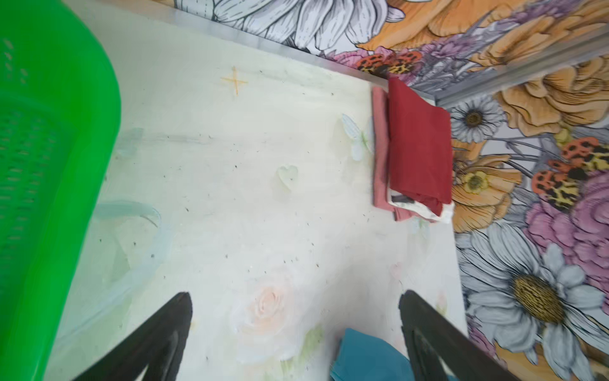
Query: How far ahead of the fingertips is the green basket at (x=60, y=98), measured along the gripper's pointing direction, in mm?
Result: 116 millimetres
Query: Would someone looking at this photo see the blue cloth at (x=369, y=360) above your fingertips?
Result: No
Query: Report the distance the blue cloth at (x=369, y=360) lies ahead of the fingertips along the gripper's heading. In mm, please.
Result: 97 millimetres
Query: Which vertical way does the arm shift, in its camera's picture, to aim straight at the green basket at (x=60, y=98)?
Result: Up
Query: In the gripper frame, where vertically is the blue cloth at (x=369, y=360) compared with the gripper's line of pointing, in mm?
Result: Down by 245 millimetres
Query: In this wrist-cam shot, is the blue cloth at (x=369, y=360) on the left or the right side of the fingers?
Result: Right
